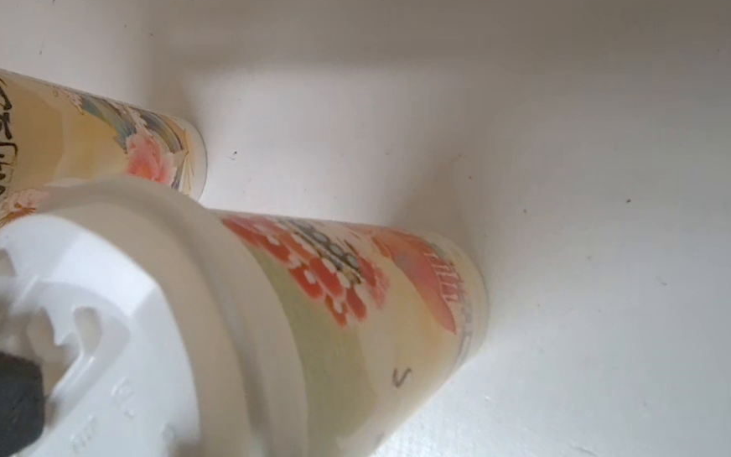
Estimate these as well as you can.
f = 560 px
- camera to point (622, 84) distance pls
(in centimeters) Number only.
= 23.2
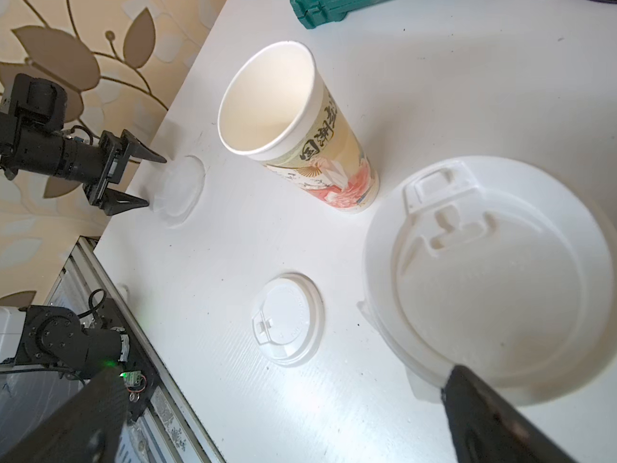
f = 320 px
- camera to point (41, 281) distance pls
(in centimeters) Number only.
= 66.4
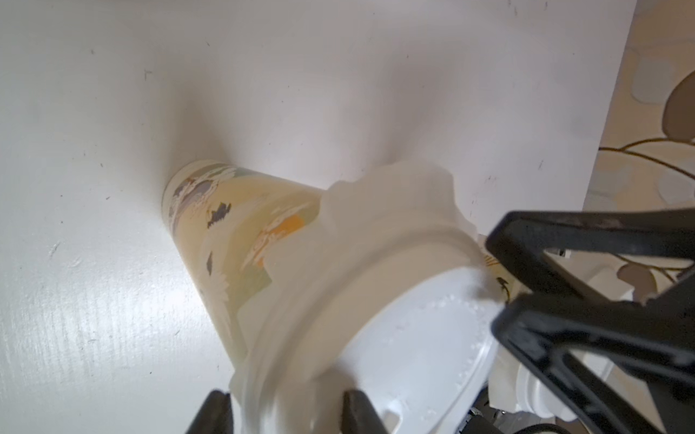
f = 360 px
- camera to point (688, 119) distance pls
(in centimeters) Number only.
= 61.5
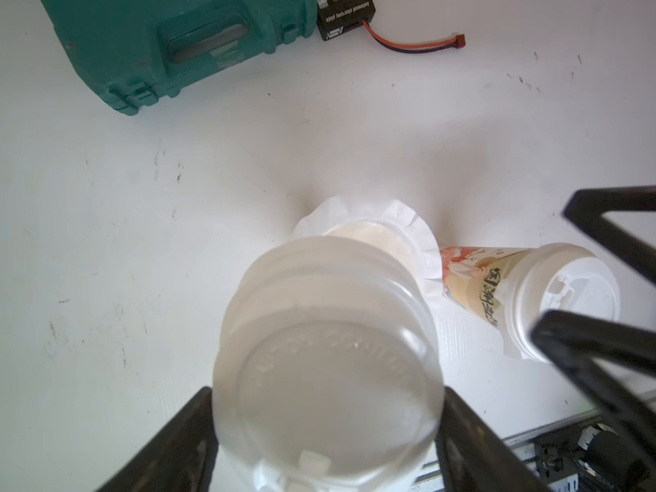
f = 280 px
- camera to point (366, 33) distance pls
(in centimeters) Number only.
= 34.0
